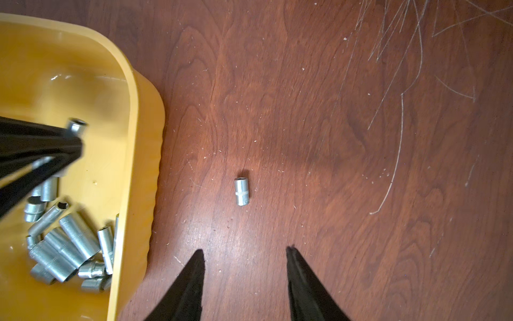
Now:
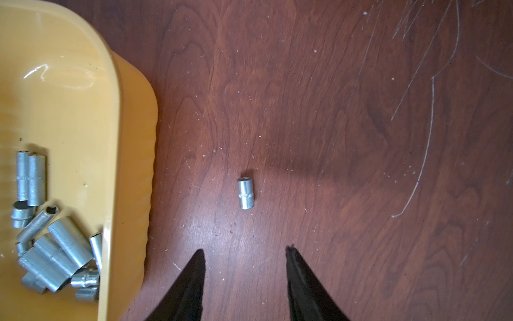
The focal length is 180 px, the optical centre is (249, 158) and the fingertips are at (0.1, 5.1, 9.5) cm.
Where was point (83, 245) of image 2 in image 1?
[91, 239]
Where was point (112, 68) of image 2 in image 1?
[132, 80]
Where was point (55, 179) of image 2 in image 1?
[66, 177]
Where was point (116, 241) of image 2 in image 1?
[128, 233]
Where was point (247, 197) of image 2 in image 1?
[243, 195]
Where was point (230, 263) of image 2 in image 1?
[227, 256]
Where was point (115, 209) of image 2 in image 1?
[129, 200]
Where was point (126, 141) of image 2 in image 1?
[141, 142]
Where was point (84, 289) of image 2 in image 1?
[90, 280]
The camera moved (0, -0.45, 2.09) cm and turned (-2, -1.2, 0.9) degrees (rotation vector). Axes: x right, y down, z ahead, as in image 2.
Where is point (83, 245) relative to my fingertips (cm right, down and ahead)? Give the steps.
Match in image 1: (91, 239)
Lens distortion: small
Corrected for the turn = (91, 239) rotated by (2, 1.2, -0.9) degrees = (101, 233)
Parallax in x = 101 - 83 = 18 px
Pixels from centre = 101 - 249 = -148 px
Depth = (focal length · move right - pixels from centre · move ahead) / parallax = (180 · 0 - (-148) · 2.09) / 18 = (0 - (-309.32)) / 18 = 309.32 / 18 = 17.2 cm
Right of the camera ≈ -15.9 cm
Down from the camera ≈ 7.9 cm
Offset = (right, down, depth) - fingertips = (-15.9, 7.9, 17.2) - (0.1, 5.1, 9.5) = (-16.0, 2.8, 7.7) cm
Is that point where the fingertips would close? no
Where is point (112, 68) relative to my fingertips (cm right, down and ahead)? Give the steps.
Match in image 1: (132, 80)
Lens distortion: small, but non-square pixels can throw off triangulation
Depth ≈ 10.0 cm
Right of the camera ≈ -7.6 cm
Down from the camera ≈ -4.6 cm
Offset = (right, down, depth) - fingertips = (-7.6, -4.6, 10.0) - (0.1, 5.1, 9.5) = (-7.7, -9.7, 0.5) cm
Is that point where the fingertips would close? no
